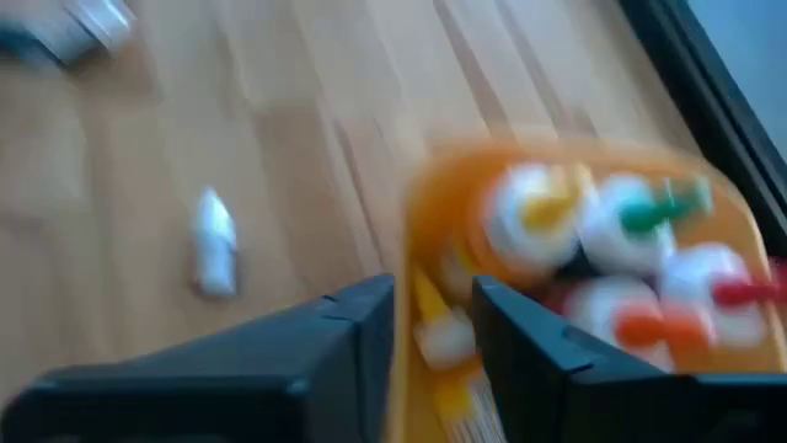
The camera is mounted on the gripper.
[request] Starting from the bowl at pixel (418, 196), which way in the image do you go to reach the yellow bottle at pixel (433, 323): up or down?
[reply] down
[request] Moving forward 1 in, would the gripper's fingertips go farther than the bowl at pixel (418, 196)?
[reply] no
